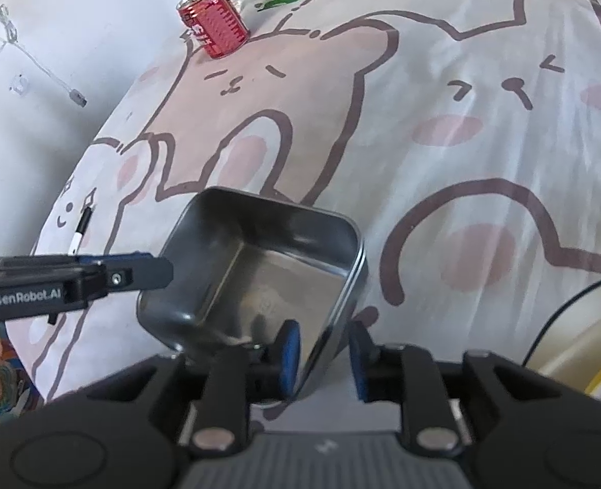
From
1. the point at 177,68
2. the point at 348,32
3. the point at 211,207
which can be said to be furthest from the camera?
the point at 177,68

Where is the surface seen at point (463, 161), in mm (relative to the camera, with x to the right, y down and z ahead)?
(117, -60, 251)

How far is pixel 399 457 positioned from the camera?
0.052m

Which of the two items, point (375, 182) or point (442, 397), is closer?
point (442, 397)

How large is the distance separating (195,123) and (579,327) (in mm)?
419

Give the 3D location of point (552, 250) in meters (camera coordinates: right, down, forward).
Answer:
(0.155, 0.003, 0.198)

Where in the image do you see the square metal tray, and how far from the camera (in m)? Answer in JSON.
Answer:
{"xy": [269, 272], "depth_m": 0.265}

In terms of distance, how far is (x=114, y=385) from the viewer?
0.074m

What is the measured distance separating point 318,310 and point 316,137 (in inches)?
6.16

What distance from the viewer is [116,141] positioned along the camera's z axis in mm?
505

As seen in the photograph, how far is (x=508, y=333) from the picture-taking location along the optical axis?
0.191 metres

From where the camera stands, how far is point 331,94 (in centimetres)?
34.1

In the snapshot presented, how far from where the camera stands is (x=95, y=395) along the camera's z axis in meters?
0.067

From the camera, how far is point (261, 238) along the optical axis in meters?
0.268

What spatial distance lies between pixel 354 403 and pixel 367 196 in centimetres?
14.6

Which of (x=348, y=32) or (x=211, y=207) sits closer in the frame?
(x=211, y=207)

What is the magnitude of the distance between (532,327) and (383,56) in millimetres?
284

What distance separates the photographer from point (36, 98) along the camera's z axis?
770mm
